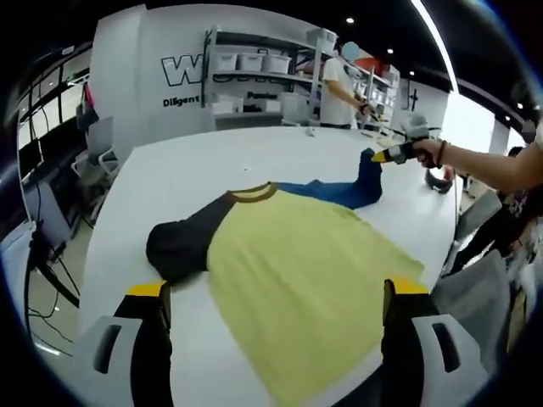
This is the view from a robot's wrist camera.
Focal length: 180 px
Please tell me the depth of the point at column 318, row 122 as seen from the camera.
A: 3545 mm B: 2053 mm

B

When you look at this picture and think about how far things are from the camera, which would you say is nearer, the point at column 125, row 228 or the point at column 334, row 91?
A: the point at column 334, row 91 B: the point at column 125, row 228

B

How far from the camera would you say the point at column 383, row 146 is?
A: 736 mm B: 1118 mm

B

Compute the depth of the point at column 241, row 225 in camera coordinates.
A: 176 mm B: 344 mm

B

Estimate the distance from the camera to the point at column 254, row 136.
A: 449 mm B: 924 mm C: 644 mm

B

How far does the point at column 359, row 326 lie from the point of view of this shot?
A: 329 mm B: 192 mm

B

